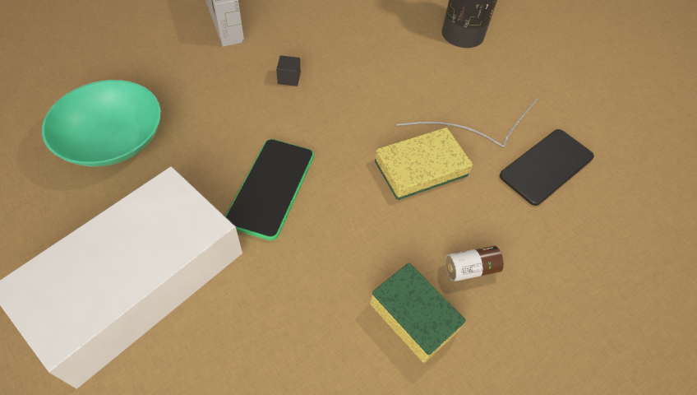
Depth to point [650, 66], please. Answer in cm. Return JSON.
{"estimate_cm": 85}

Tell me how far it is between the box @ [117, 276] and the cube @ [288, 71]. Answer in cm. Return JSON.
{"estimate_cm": 39}

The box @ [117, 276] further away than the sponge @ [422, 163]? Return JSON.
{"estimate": false}

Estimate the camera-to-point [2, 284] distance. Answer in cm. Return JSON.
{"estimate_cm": 51}

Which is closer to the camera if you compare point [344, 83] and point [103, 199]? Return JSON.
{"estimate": "point [103, 199]"}

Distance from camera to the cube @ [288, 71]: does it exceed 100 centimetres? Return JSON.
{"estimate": false}

